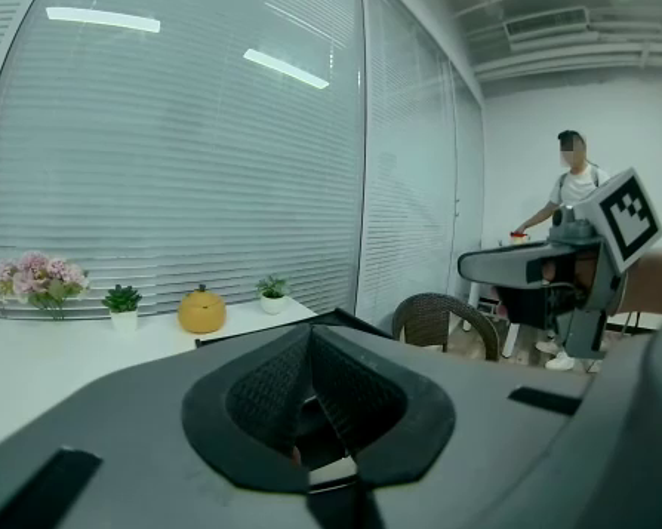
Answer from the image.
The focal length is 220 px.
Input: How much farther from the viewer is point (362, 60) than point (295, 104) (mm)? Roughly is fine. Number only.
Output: 120
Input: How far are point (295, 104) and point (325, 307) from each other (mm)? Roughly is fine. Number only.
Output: 633
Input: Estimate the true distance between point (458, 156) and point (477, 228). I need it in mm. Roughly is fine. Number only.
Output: 762
